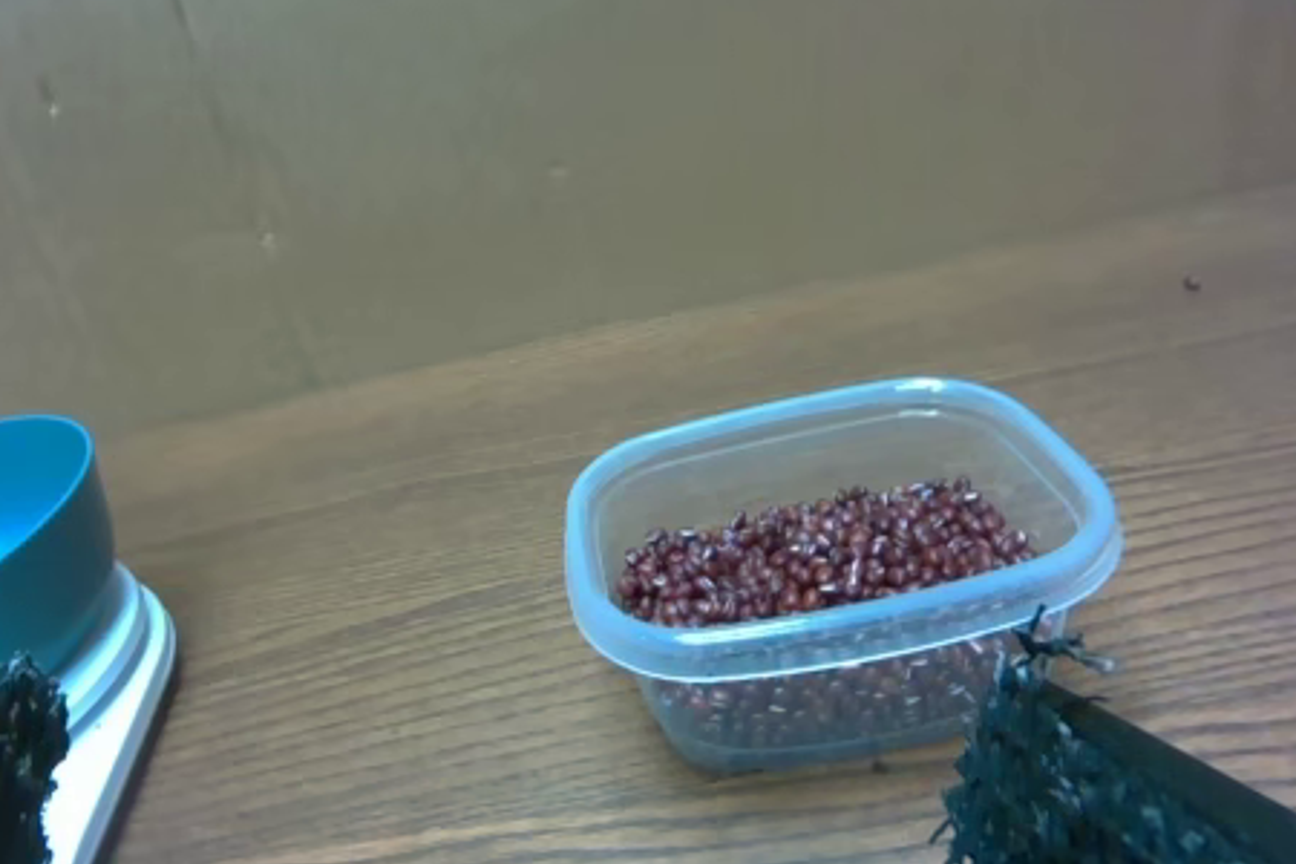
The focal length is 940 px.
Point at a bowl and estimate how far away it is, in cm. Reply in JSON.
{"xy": [842, 681], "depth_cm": 26.2}
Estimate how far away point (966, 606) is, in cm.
24.5
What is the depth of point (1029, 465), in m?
0.296
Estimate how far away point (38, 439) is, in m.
0.419
